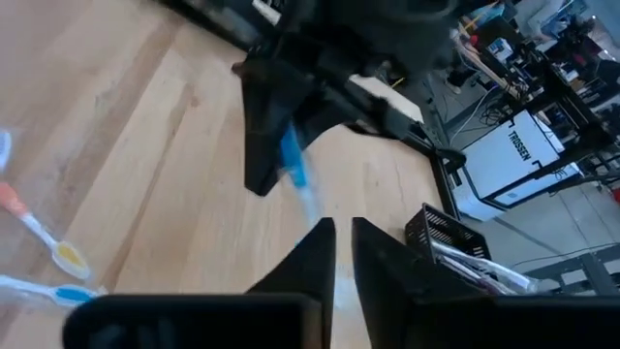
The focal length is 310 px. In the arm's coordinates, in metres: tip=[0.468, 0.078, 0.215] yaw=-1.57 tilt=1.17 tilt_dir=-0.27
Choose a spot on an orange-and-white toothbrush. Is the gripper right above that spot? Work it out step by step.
Orange-and-white toothbrush: pixel (68, 258)
Where the gripper would land: below the picture
Gap right in the picture ≈ -0.100 m
Gap up in the picture ≈ 0.050 m
Picture right, in the arm's axes = (cos(yaw), sin(yaw)) = (cos(-1.57), sin(-1.57)) = (0.001, -1.000)
Picture up, in the arm's axes = (-sin(yaw), cos(yaw)) = (1.000, 0.001)
Move = gap right × picture right + gap up × picture up = -0.100 × (0.001, -1.000) + 0.050 × (1.000, 0.001) = (0.050, 0.100) m
Goal = tip + move = (0.468, 0.078) + (0.050, 0.100) = (0.518, 0.178) m
Distance to move = √(0.050² + 0.100²) = 0.112 m
Lined up (within 0.02 m)? 0.112 ≥ 0.02, so no
